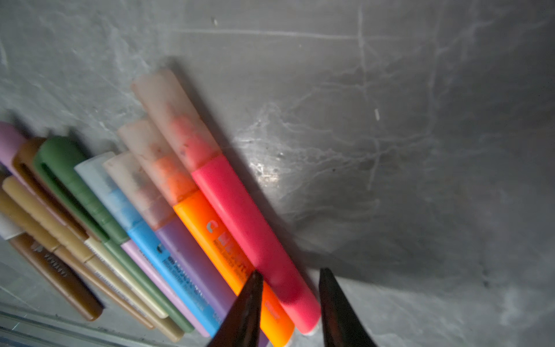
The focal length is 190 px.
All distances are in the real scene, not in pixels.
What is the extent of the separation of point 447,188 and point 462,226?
0.02 m

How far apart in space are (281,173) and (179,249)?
0.07 m

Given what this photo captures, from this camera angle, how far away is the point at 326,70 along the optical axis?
0.07 meters

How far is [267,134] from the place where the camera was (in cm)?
8.1

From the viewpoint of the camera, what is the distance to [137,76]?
83mm

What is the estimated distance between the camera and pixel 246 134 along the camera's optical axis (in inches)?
3.28

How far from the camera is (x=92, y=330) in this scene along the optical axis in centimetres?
17.6

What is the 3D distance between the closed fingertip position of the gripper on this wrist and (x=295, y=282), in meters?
0.005

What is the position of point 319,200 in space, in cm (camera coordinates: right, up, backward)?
(1.3, -1.4, -8.8)

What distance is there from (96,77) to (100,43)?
0.046 ft

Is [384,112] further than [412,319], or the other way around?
[412,319]

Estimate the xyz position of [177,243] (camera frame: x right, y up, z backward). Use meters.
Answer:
(-0.058, -0.036, -0.098)

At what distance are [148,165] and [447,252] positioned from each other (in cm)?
13.4

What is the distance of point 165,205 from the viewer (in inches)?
3.78

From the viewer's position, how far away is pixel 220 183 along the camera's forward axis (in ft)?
0.27

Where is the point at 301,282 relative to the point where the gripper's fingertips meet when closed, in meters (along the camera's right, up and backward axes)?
(0.007, -0.004, -0.004)

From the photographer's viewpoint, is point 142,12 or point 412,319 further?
point 412,319

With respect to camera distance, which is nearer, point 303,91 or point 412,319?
point 303,91

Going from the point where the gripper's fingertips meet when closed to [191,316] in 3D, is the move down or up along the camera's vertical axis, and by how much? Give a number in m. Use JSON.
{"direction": "down", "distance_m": 0.039}

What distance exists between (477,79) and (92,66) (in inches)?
5.87

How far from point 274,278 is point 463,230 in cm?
8.4

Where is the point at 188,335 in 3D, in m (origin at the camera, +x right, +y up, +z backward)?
(-0.079, -0.122, -0.150)

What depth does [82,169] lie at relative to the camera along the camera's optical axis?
3.57 inches

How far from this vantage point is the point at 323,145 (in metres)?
0.08

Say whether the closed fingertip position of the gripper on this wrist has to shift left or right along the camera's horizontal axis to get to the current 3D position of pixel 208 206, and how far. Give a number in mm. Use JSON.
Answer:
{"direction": "left", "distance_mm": 37}
